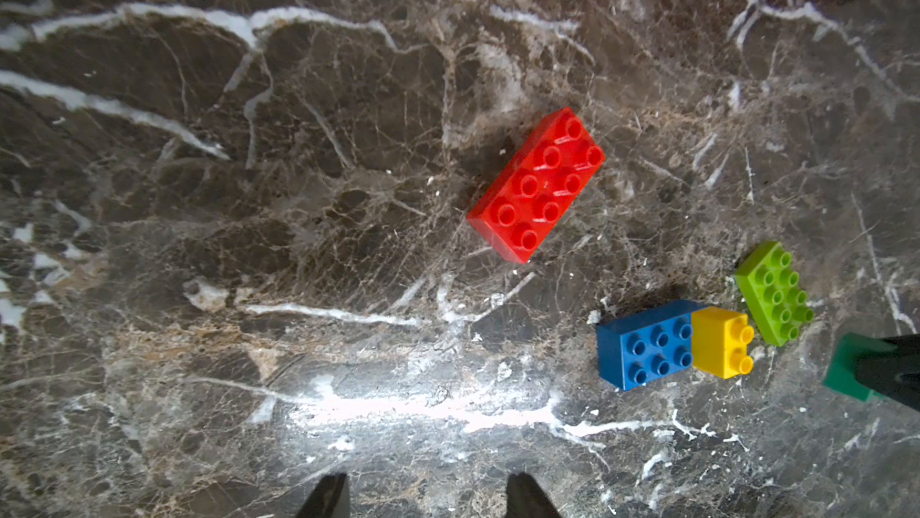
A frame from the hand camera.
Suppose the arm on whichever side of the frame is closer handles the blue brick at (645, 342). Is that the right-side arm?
Yes.
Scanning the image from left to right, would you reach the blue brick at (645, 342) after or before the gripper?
After.
